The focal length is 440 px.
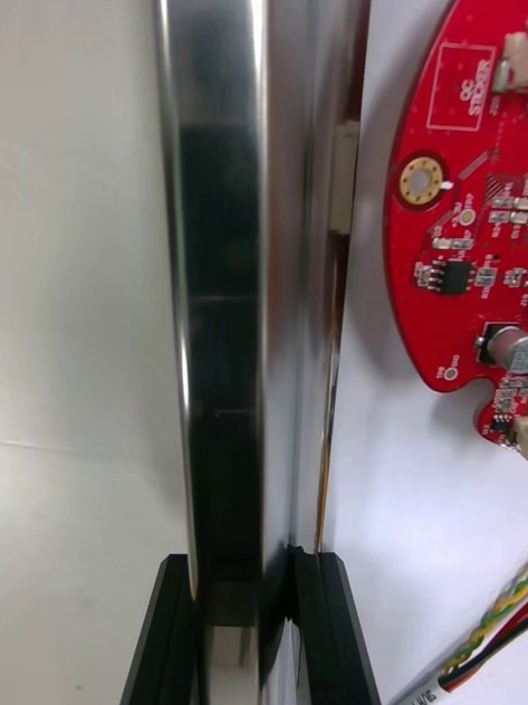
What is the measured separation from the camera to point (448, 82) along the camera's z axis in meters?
0.068

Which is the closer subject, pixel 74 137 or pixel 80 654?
pixel 74 137

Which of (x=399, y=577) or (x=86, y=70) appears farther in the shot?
(x=399, y=577)

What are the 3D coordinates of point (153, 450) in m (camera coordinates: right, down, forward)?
(-0.027, 0.024, 0.107)

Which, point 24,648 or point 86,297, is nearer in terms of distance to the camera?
point 86,297

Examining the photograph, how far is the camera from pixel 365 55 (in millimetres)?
77

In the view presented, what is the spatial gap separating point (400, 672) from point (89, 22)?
0.177 m

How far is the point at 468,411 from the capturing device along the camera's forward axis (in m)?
0.097

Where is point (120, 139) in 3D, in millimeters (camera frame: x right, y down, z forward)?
(-27, -40, 81)

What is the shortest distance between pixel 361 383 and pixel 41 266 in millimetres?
72

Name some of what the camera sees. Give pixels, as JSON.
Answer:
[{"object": "circuit board", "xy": [474, 243]}]

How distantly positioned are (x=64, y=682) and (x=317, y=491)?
12.0cm

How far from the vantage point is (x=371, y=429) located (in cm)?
10.0

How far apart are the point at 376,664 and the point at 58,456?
110 mm

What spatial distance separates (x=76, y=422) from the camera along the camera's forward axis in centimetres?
10.6

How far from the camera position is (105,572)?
0.125 meters

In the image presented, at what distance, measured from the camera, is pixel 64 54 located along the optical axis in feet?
0.250

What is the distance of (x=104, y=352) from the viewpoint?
98mm
